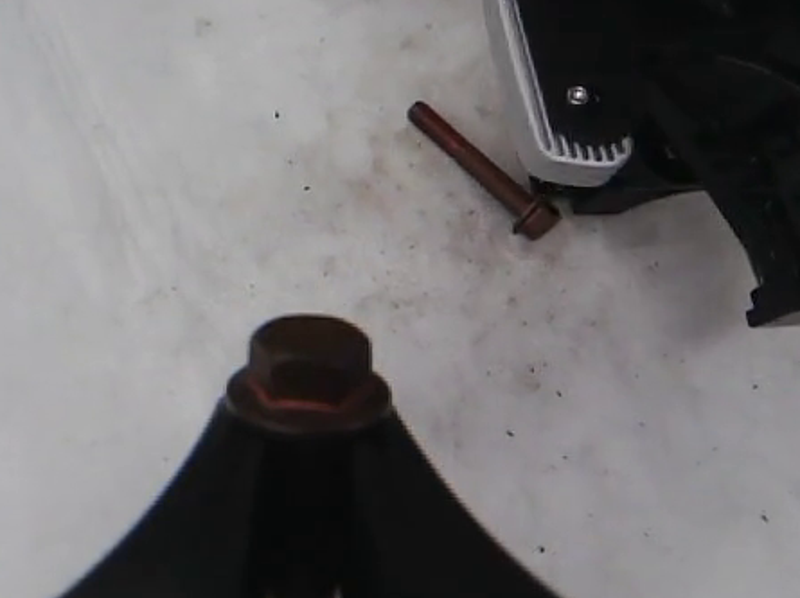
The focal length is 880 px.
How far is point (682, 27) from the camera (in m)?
0.225
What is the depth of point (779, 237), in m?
0.232
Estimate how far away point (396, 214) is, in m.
0.354
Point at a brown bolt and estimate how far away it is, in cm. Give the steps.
Position in the image: (531, 211)
Opposite edges: (416, 102), (546, 232)
Apparent span = sqrt((546 - 416)^2 + (232 - 102)^2) = 184 px
Real span ≈ 7.4 cm
Depth = focal length * real span / apparent span = 880 * 7.4 / 184 = 35.4 cm
